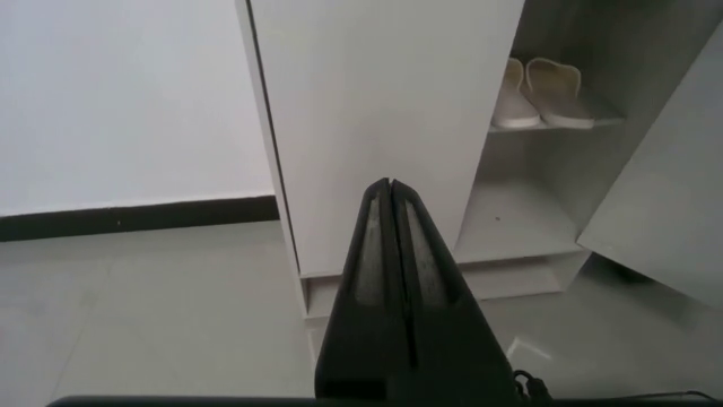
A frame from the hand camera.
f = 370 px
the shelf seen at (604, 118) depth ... 55.3 centimeters
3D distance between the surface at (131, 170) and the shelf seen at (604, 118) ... 86.5 centimeters
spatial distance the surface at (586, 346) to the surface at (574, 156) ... 35.9 centimeters
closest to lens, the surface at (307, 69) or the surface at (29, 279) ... The surface at (307, 69)
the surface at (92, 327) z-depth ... 70.8 centimeters
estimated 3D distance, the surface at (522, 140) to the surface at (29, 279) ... 110.9 centimeters
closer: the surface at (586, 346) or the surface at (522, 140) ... The surface at (586, 346)
